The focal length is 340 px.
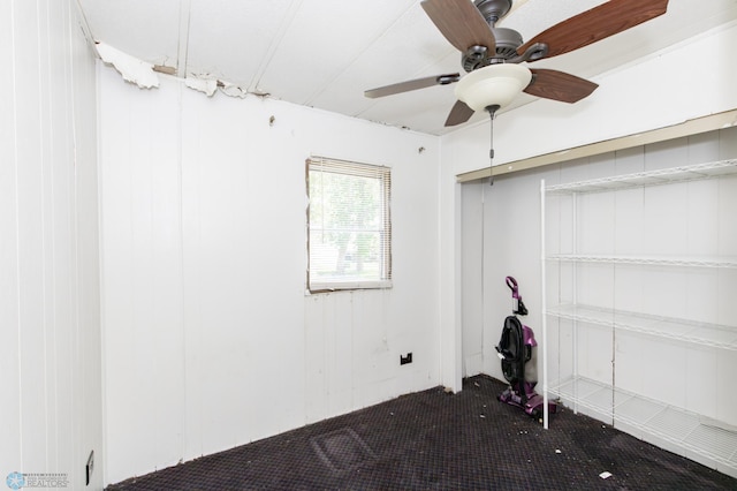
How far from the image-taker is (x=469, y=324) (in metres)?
3.34

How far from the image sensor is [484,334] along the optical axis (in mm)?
3408

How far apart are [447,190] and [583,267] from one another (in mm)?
1248

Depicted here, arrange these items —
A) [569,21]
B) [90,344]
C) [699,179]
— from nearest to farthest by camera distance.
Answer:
[569,21] → [90,344] → [699,179]

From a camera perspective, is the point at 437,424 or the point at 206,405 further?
the point at 437,424

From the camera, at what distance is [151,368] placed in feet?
6.38

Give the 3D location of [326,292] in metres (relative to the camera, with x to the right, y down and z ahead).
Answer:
(-0.32, 0.35, 2.53)

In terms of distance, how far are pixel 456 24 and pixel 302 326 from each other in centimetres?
203

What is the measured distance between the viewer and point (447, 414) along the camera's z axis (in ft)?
8.64

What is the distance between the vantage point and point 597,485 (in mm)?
1830

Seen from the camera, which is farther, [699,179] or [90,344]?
[699,179]

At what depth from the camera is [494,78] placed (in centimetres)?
124

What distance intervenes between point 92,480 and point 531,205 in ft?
11.1

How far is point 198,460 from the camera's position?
2.06 m

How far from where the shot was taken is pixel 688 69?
1.70 meters

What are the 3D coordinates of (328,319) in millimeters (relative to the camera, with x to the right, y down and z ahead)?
(-301, 563, 2547)

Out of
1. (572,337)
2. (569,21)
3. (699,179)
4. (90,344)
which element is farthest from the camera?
(572,337)

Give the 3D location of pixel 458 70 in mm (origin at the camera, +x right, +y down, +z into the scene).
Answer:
(524, -1011, 1946)

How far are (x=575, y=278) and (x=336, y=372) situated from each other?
2.01 m

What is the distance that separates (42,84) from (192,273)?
47.8 inches

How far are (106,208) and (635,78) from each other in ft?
9.88

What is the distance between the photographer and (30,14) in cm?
98

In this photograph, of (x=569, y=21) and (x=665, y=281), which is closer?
(x=569, y=21)
